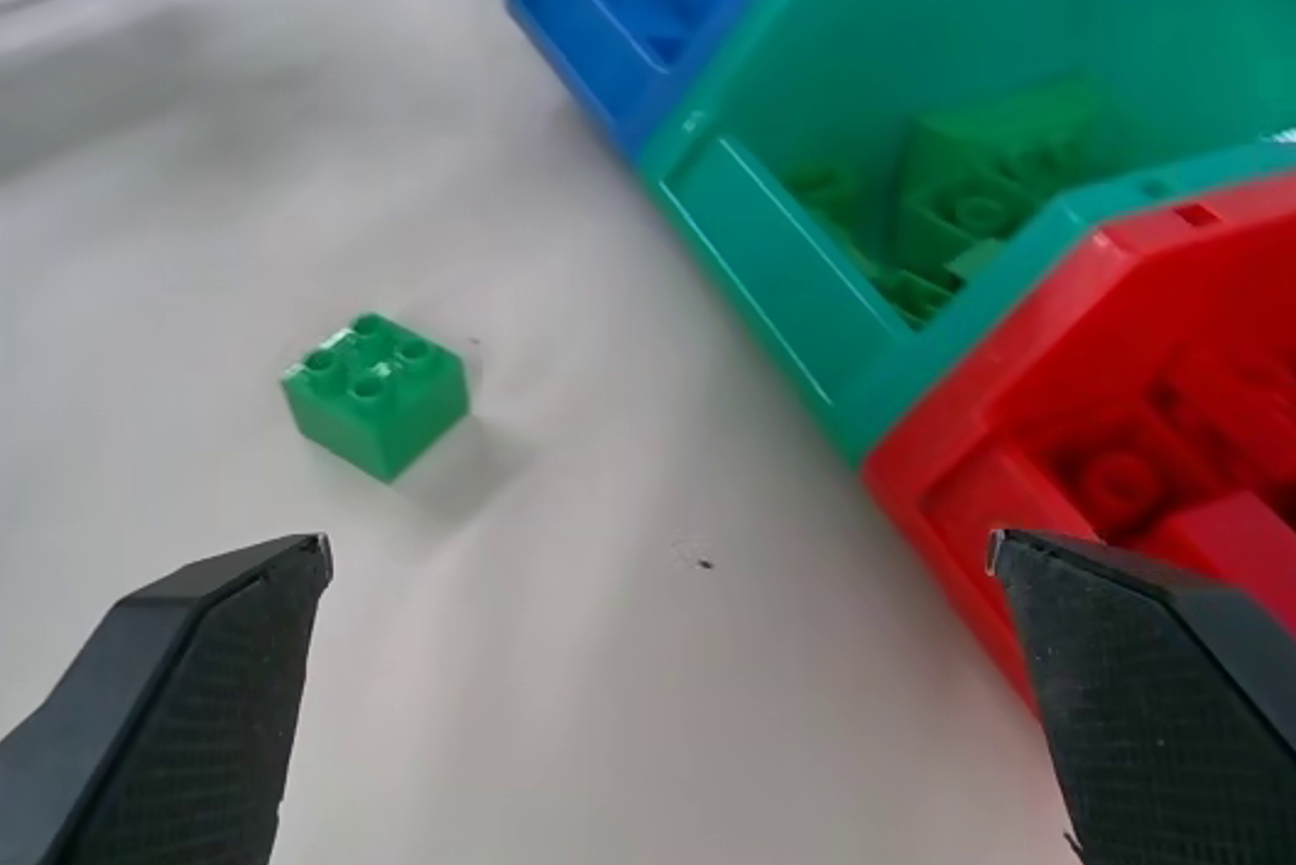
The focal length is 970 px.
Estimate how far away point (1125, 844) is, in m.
0.08
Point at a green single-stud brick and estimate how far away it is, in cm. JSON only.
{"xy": [373, 393], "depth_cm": 23.3}
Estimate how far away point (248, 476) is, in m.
0.25
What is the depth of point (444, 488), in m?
0.25
